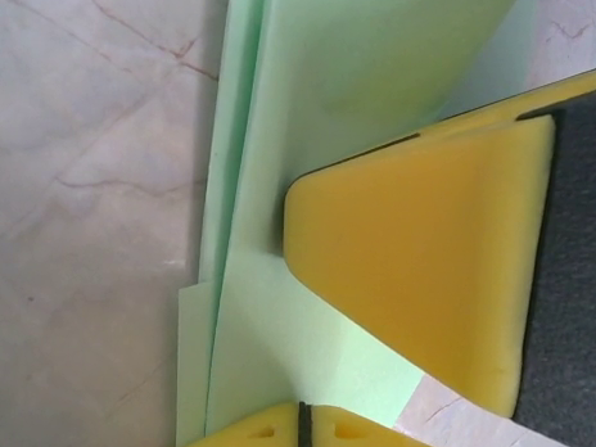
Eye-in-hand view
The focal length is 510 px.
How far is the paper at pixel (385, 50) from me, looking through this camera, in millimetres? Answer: Somewhere near 91 mm.
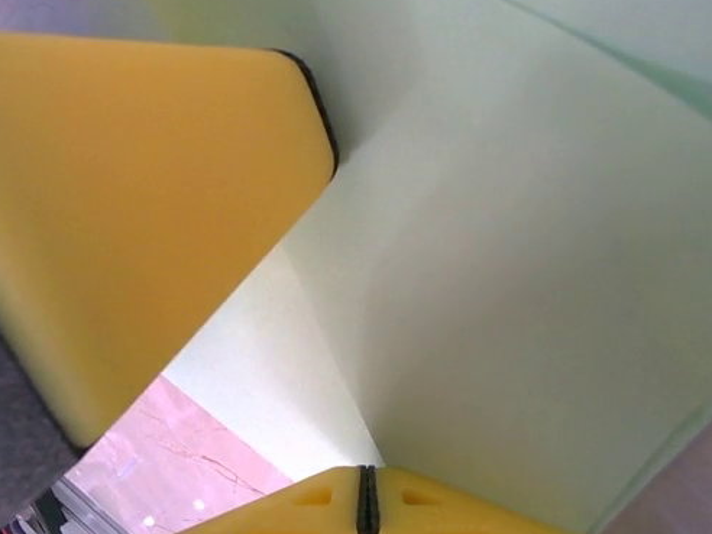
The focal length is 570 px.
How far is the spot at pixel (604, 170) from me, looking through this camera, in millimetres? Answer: Somewhere near 51 mm.
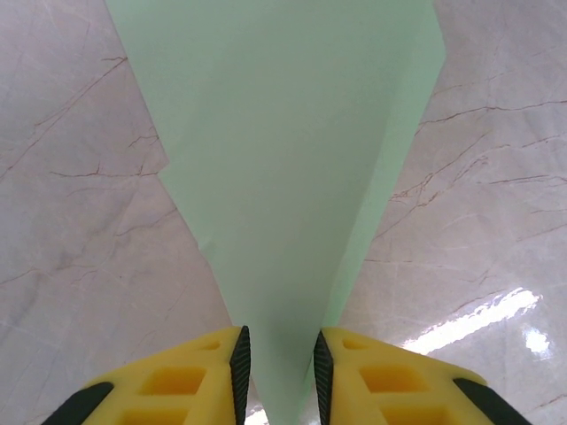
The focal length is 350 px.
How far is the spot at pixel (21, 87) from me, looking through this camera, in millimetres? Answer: Somewhere near 119 mm.
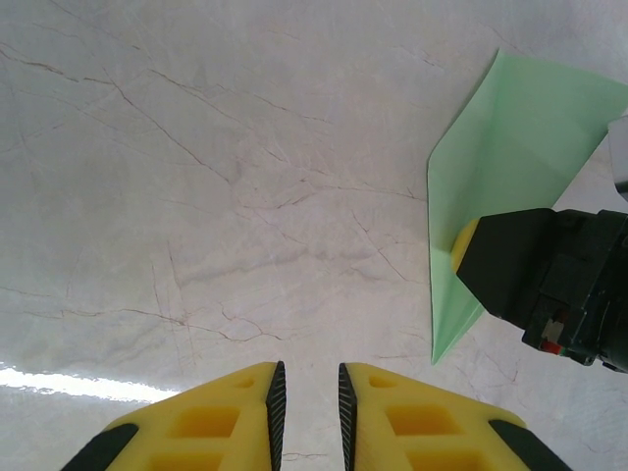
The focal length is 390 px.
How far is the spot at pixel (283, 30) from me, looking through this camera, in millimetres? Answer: Somewhere near 182 mm.
